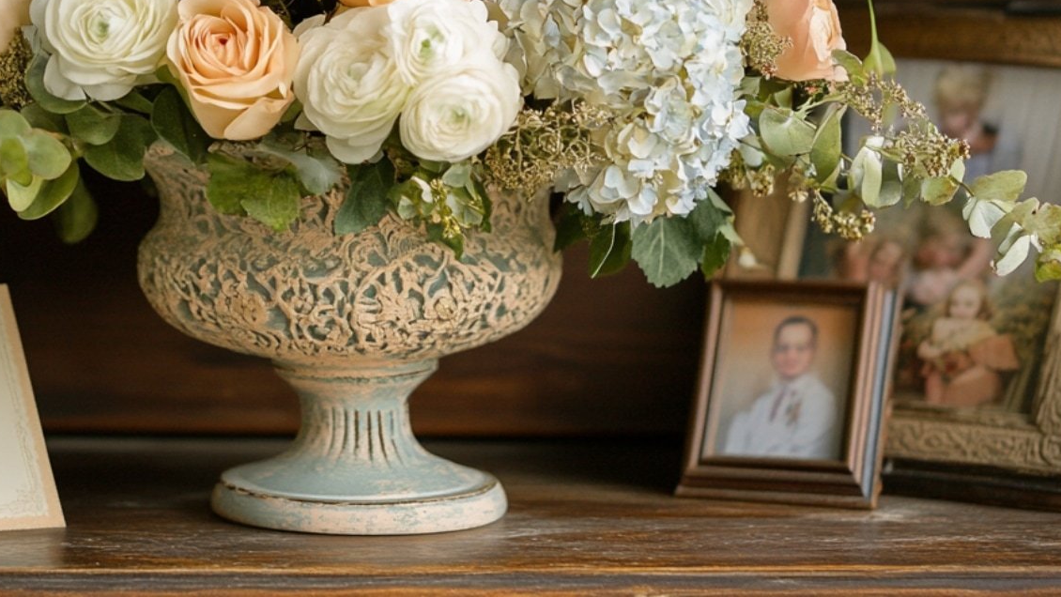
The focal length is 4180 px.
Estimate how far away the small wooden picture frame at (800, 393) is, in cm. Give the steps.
Opposite edges: (787, 280), (787, 502)
True span ≈ 10.3 cm
Apparent span = 502 - 280 = 222 px
Depth = focal length * true span / apparent span = 4180 * 10.3 / 222 = 193.9 cm
